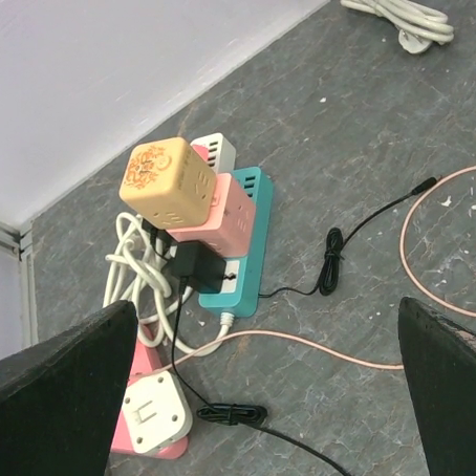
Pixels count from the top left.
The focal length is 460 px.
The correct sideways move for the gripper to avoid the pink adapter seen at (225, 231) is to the right.
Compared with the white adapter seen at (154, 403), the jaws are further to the right in the image.
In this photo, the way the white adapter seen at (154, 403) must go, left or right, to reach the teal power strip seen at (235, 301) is right.
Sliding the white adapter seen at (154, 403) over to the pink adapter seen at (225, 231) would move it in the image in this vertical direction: up.
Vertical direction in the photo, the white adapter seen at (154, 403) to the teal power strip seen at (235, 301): up.
